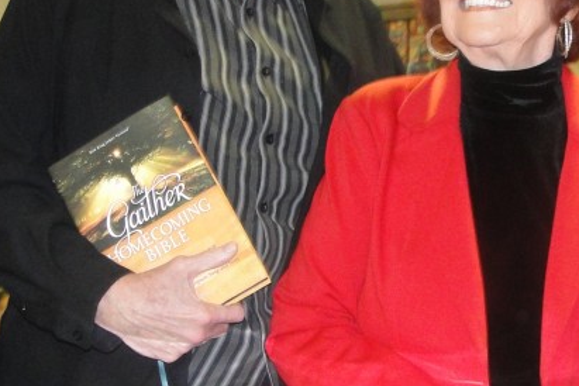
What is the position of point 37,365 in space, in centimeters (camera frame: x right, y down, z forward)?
(-40, 27, 183)

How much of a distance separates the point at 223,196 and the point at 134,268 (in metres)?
0.17

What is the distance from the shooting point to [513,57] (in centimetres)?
190

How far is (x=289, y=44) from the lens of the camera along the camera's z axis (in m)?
2.00

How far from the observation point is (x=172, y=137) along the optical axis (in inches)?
66.9

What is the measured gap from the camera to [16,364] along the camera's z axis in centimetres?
187

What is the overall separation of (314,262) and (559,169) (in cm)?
42

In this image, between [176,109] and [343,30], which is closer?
[176,109]

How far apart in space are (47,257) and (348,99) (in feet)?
1.82

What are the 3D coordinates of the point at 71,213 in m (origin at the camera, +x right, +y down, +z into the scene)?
(-0.33, 0.03, 1.76)

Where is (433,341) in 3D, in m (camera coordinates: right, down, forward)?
(0.21, 0.22, 1.71)

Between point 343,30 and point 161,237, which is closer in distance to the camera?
point 161,237

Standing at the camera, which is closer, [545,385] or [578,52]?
[545,385]

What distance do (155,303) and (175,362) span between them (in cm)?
16

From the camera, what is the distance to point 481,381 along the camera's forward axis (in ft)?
5.52

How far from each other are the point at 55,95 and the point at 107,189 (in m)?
0.22

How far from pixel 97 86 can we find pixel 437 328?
2.15ft

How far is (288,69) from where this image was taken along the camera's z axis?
1.96 m

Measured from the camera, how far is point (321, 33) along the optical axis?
2026 millimetres

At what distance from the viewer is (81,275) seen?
169 centimetres

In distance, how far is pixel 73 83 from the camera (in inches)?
72.4
